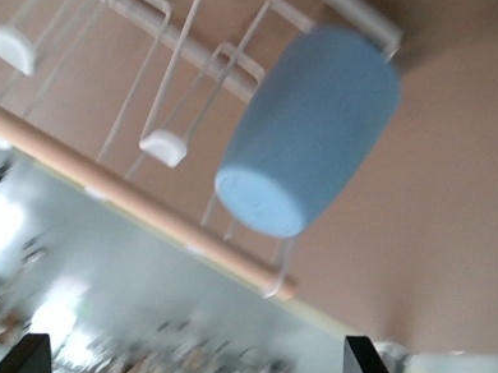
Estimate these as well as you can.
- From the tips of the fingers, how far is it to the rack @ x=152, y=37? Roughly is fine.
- ~0.30m.
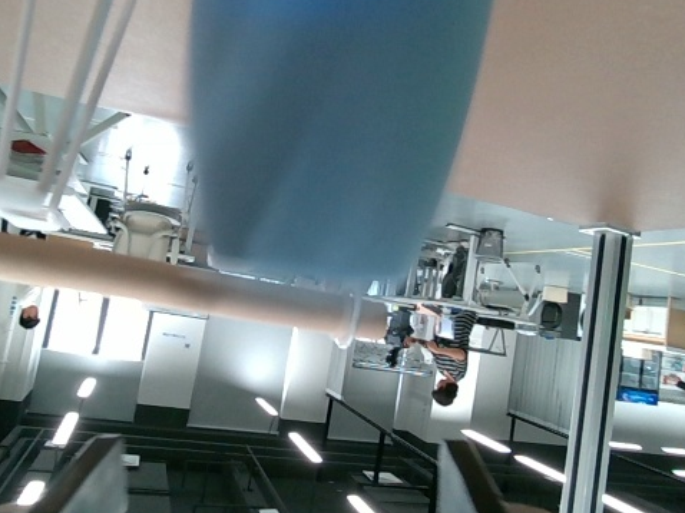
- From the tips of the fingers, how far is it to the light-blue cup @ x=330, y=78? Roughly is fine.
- ~0.11m.
